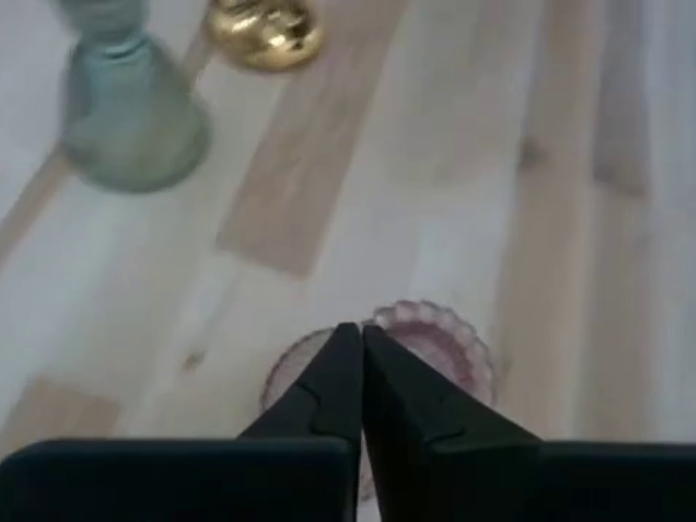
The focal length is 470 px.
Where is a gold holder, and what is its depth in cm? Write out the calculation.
Pixel: (267, 31)
Endpoints: (210, 36), (322, 36)
Size in the image = 322 − 210 = 112 px
Actual size ≈ 6.1 cm
Depth = focal length × actual size / size in the image = 470 × 6.1 / 112 = 25.6 cm
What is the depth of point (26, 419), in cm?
17.2
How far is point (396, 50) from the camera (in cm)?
27.3
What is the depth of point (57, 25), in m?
0.242
